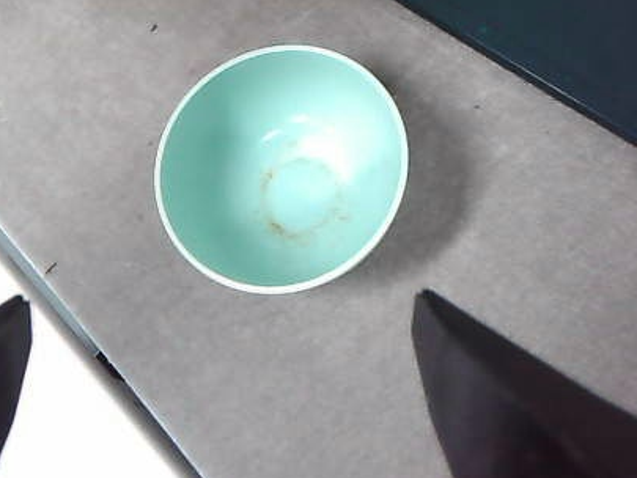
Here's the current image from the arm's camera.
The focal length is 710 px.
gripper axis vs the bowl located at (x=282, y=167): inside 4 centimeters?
No.
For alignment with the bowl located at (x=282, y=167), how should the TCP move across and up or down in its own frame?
Right 0.032 meters, then down 0.076 meters.
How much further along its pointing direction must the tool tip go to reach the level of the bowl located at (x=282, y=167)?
0.245 meters.
